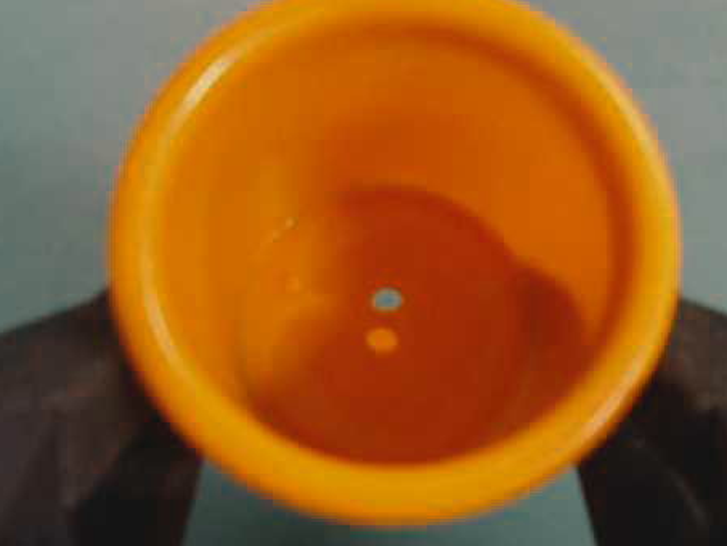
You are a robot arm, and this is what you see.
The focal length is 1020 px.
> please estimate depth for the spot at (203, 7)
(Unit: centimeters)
22.7
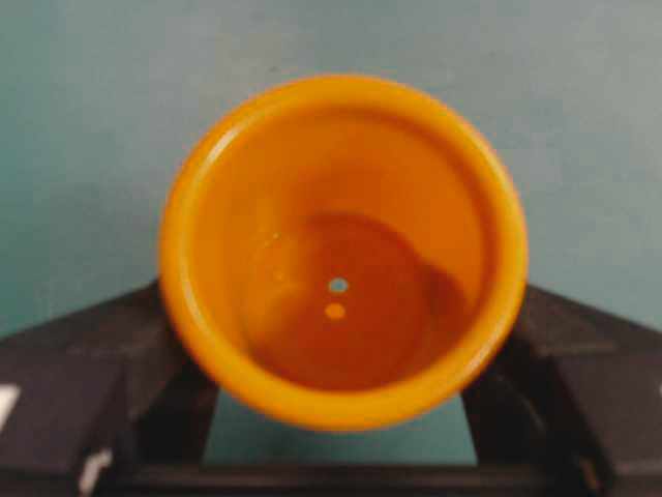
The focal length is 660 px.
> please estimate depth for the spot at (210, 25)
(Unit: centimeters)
24.0
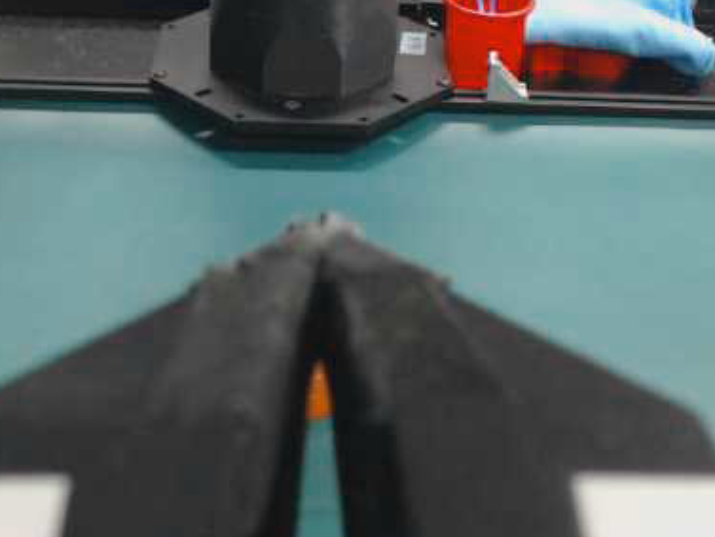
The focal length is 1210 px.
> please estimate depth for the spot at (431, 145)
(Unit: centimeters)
81.3
